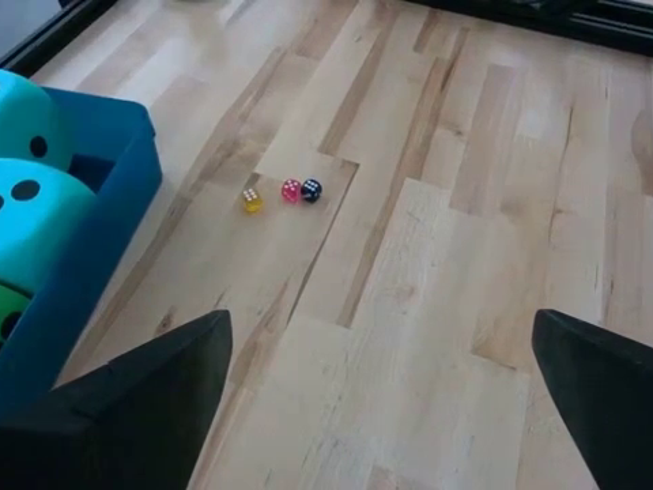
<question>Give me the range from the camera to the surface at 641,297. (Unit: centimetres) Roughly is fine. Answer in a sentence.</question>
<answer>In this image, the depth of the surface at 641,297 is roughly 33 cm.</answer>
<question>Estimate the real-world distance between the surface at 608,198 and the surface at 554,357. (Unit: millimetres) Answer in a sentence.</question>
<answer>The straight-line distance between the surface at 608,198 and the surface at 554,357 is 362 mm.</answer>
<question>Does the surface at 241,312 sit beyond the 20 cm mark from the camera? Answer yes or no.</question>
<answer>yes</answer>
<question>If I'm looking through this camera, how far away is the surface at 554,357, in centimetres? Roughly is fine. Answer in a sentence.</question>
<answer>The depth of the surface at 554,357 is 10 cm.</answer>
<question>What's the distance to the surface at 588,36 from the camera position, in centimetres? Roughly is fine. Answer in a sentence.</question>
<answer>The range from the camera to the surface at 588,36 is 51 cm.</answer>
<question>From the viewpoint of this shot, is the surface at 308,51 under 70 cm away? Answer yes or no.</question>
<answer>yes</answer>
